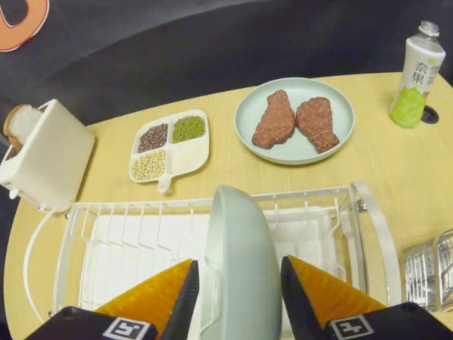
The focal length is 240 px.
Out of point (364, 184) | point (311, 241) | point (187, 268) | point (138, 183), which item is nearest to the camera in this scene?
point (187, 268)

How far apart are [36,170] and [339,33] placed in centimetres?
73.6

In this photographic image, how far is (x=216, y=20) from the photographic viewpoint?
0.44m

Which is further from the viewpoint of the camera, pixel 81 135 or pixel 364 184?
pixel 81 135

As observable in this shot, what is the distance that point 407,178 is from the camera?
29.5 centimetres

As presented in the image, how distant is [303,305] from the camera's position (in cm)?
9.1

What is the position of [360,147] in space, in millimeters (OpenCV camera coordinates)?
(218, -43, 352)

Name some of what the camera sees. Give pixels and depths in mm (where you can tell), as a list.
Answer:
- white wire dish rack (104, 244)
- pale grey-green plate (239, 297): 94 mm
- wooden table (427, 169): 290 mm
- green bottle (416, 77): 244 mm
- small clear wire basket (446, 278)

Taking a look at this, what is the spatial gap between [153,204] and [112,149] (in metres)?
0.27

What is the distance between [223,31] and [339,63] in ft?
1.05

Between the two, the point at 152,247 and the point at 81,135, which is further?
the point at 81,135

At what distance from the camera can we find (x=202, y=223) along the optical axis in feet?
1.12

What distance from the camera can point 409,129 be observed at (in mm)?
340

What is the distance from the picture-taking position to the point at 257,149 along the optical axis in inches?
15.67

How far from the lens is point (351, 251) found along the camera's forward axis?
0.26 meters

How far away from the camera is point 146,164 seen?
0.42 meters

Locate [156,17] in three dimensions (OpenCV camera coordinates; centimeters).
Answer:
(-16.3, -38.6, 41.4)

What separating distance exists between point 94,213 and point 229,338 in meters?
0.41
